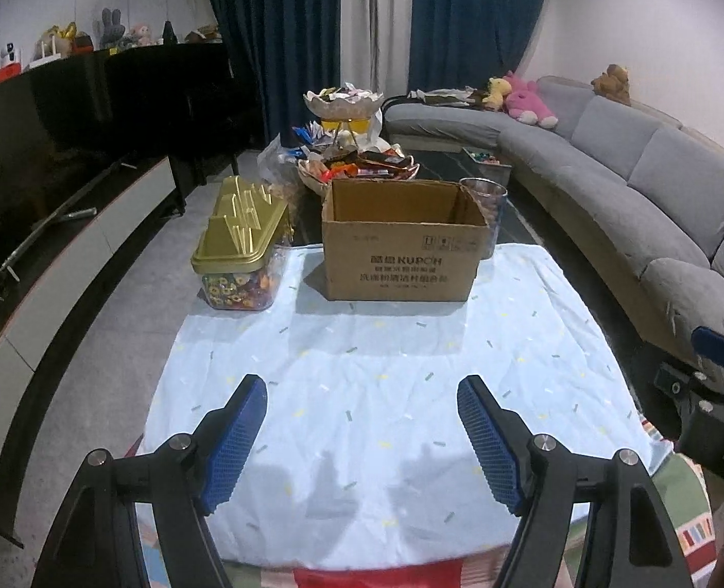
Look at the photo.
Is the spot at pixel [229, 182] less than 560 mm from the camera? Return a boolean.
True
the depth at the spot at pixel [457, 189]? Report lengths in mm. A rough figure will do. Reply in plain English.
The spot at pixel [457, 189] sits about 518 mm away.
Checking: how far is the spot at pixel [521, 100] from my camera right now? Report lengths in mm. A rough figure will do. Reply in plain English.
About 1892 mm from the camera.
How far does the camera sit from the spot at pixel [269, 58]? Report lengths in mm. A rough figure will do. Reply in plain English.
The camera is 2011 mm from the spot at pixel [269, 58].
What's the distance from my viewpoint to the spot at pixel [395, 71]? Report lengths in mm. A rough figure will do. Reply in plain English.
I'd estimate 2209 mm.
